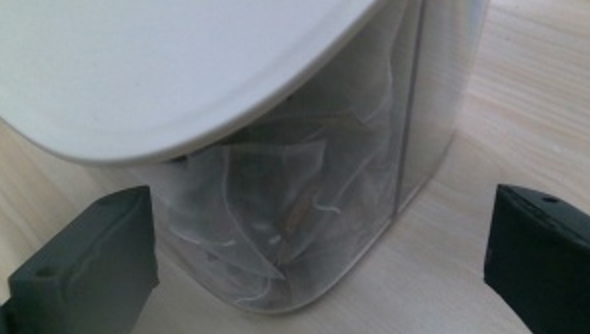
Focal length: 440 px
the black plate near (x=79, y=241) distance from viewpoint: no black plate in view
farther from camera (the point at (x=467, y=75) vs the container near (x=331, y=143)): the point at (x=467, y=75)
